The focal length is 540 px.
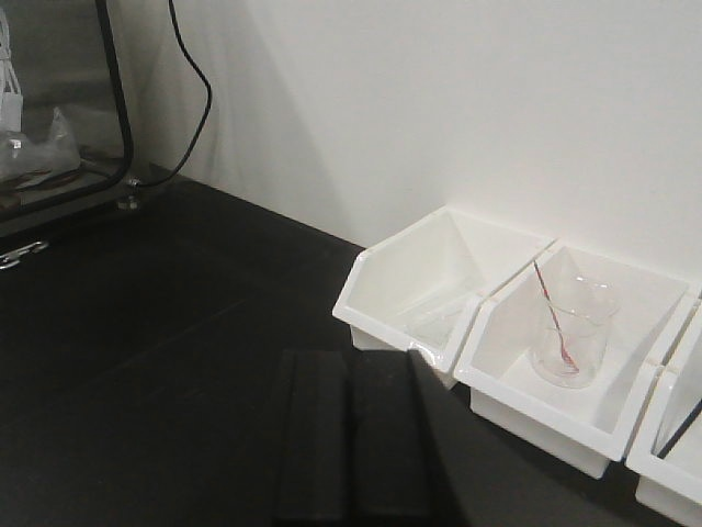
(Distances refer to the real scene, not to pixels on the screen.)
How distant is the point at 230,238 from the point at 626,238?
586 mm

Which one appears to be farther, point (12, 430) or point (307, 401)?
point (12, 430)

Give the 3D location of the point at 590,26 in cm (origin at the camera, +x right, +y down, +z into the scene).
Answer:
(24.0, -22.2, 55.7)

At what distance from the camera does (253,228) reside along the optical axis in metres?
0.934

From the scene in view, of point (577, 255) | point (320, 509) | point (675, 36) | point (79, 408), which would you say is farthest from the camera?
point (577, 255)

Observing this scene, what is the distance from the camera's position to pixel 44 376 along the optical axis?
603mm

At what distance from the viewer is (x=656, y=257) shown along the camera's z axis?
23.49 inches

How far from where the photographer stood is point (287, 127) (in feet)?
2.960

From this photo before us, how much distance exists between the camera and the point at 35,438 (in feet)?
1.724

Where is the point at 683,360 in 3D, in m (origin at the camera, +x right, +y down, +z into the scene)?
(0.279, 0.098, 0.464)

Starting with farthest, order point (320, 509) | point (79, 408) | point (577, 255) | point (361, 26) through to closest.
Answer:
point (361, 26) > point (577, 255) > point (79, 408) > point (320, 509)

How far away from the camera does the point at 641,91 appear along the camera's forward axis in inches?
21.57

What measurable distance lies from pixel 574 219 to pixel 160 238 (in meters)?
0.633

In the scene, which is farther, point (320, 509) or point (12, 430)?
point (12, 430)

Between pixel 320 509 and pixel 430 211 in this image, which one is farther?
pixel 430 211

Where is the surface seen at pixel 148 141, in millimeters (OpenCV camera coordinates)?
(-455, -230, 1204)

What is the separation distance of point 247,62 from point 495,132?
461 millimetres

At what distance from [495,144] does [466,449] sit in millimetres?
630

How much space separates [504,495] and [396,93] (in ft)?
2.333

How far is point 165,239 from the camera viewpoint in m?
0.894

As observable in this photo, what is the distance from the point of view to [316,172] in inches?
35.24

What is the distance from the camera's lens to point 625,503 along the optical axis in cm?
46.7

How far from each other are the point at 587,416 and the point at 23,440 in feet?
1.820
